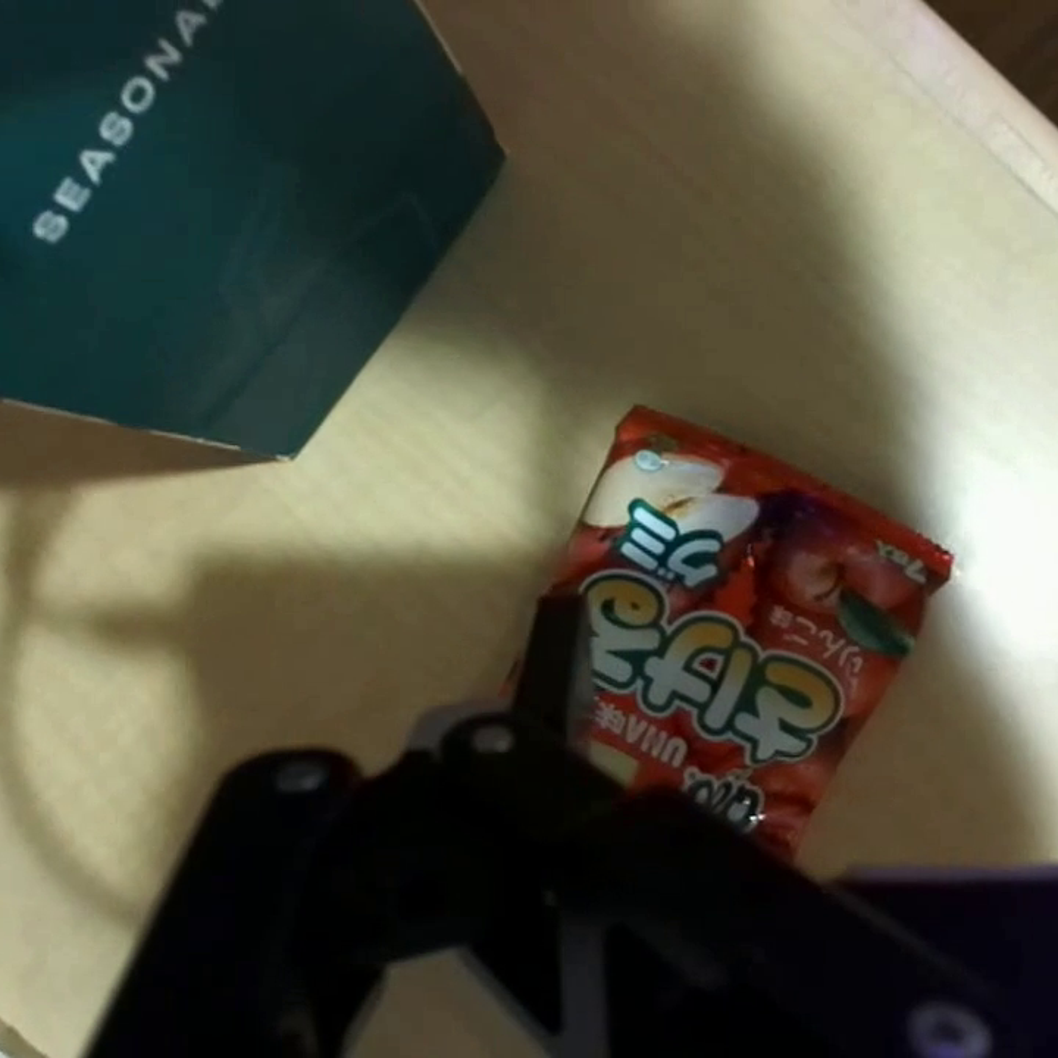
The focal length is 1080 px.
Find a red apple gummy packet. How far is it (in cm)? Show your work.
Location: (757, 585)
Opposite edges: (565, 560), (875, 703)
Size in pixels = sqrt((875 - 565)^2 + (703 - 560)^2) = 341 px
Real size: about 9.5 cm
Distance = focal length * real size / size in pixels = 1080 * 9.5 / 341 = 30.1 cm
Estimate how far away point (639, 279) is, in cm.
31.7
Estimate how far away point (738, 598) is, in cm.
29.3
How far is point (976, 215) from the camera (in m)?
0.32
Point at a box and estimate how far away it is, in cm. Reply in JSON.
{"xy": [110, 203], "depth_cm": 18.4}
